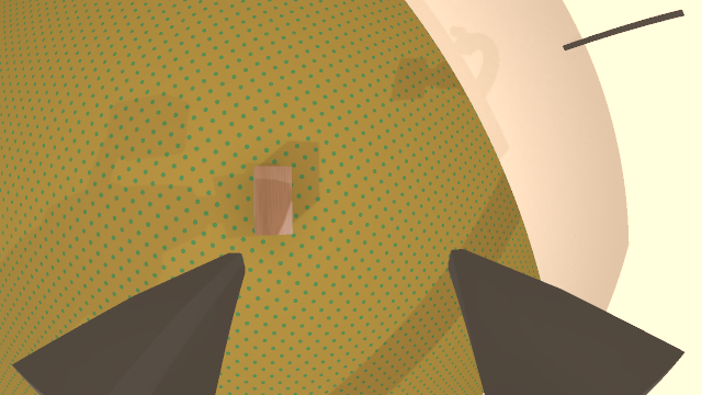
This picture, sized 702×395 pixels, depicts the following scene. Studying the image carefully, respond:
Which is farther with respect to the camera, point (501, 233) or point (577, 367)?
point (501, 233)

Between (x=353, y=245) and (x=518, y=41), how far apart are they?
2.299 m

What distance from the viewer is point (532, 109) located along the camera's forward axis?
1654 millimetres

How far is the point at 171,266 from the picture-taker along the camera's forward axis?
19.4 cm

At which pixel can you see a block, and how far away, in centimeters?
[272,201], 19.8 centimeters

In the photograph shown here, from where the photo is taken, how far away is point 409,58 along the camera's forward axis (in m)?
0.282

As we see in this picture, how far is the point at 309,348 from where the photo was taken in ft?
0.790

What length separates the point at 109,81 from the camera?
0.541ft

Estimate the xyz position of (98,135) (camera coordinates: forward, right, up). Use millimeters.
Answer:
(165, -224, 55)

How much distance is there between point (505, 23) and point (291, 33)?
2.186 m

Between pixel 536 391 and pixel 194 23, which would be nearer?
pixel 536 391

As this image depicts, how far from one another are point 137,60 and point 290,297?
265 mm

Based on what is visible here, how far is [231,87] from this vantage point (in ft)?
0.697

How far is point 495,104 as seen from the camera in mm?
1469

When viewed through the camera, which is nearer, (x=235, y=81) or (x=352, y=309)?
(x=235, y=81)

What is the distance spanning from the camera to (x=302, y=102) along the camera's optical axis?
23.7 cm

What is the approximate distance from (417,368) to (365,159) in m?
0.262

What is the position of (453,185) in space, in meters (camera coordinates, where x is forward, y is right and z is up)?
(0.304, 0.120, 0.013)
